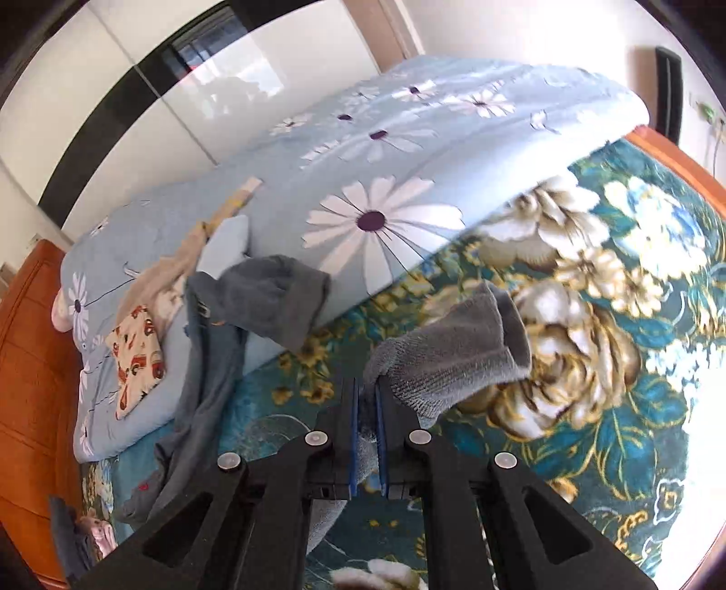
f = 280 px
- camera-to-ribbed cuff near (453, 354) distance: 129 mm
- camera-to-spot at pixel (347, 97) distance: 808 mm
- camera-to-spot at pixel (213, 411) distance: 328 mm
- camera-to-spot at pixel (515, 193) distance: 316 mm
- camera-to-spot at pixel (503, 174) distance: 301 mm
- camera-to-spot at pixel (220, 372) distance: 332 mm
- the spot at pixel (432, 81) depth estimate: 628 mm
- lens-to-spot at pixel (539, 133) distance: 292 mm
